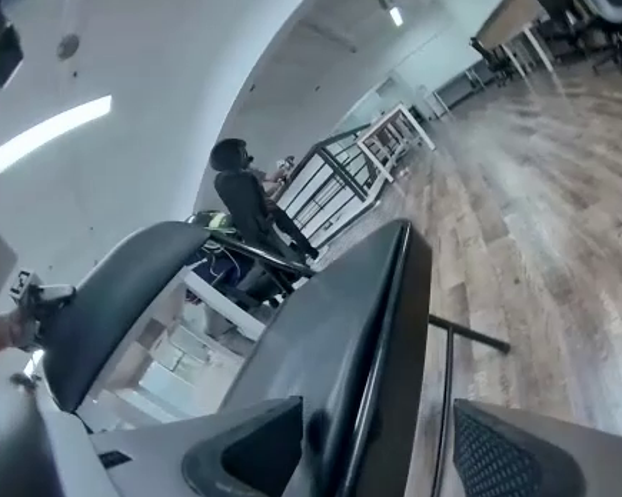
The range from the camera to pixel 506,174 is 31 inches.
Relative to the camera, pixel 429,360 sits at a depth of 19 inches.
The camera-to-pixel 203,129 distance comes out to 119 inches.
